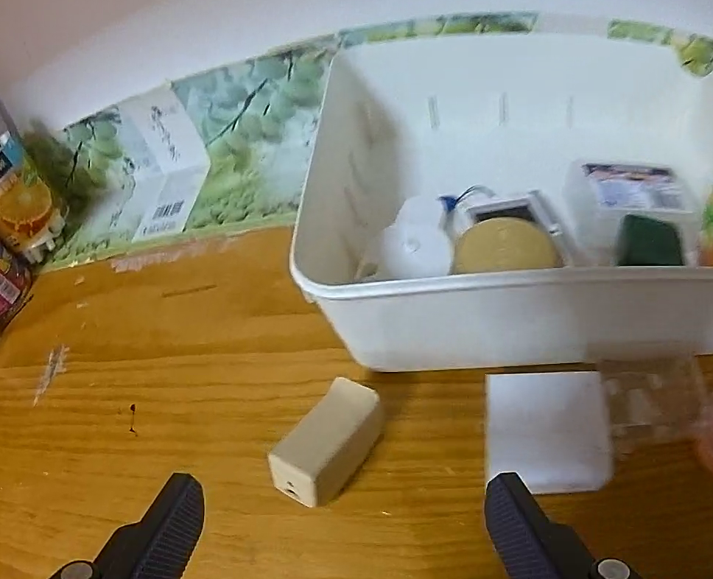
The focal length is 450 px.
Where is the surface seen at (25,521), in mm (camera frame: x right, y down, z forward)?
(-244, 159, 232)

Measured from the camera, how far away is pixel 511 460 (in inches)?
6.96

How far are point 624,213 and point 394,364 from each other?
0.564 feet

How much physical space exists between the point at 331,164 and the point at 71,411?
0.26 meters

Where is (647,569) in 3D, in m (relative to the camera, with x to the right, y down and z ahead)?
(0.144, 0.127, 0.154)

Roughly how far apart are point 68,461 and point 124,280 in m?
0.16

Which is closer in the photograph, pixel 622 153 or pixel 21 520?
pixel 21 520

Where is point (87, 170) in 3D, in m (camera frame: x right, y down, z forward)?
(-0.298, -0.146, 0.435)

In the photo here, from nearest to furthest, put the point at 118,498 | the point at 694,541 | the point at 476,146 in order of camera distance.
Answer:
the point at 694,541 < the point at 118,498 < the point at 476,146

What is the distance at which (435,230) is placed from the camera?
0.28 meters

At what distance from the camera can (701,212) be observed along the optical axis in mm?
236

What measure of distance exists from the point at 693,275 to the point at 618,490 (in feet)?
0.36

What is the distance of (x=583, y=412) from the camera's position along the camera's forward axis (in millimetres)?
183

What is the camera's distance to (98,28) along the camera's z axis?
0.30 meters

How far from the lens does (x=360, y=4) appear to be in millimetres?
303

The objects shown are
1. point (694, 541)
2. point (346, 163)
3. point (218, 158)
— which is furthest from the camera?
point (218, 158)

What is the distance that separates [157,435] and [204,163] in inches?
11.09

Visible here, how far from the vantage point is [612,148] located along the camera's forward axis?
1.090 feet

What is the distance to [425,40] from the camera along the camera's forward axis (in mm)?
316

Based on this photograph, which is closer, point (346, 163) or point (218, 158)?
point (346, 163)

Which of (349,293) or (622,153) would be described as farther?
(622,153)

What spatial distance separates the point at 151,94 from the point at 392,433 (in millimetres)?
362

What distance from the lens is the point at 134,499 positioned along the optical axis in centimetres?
23.0
